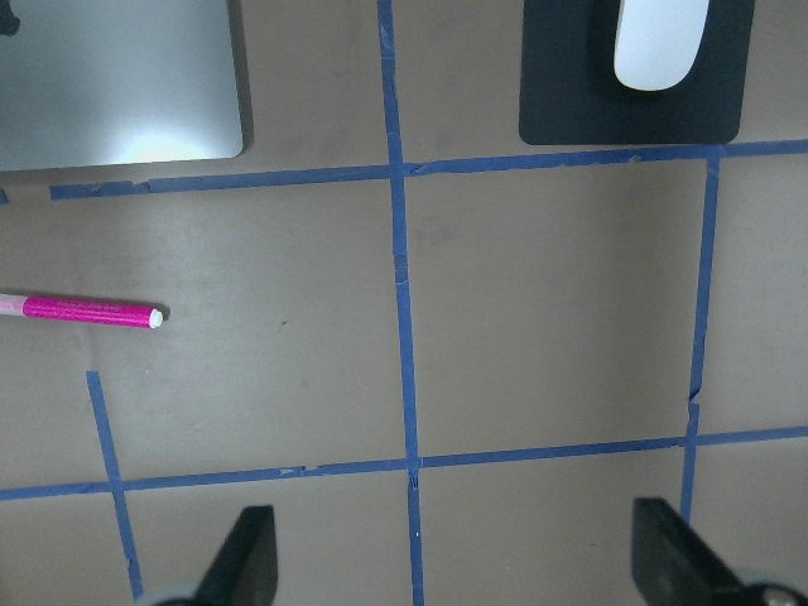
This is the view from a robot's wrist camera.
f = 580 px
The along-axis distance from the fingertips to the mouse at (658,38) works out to ten inches.
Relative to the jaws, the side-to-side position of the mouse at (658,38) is six inches right.
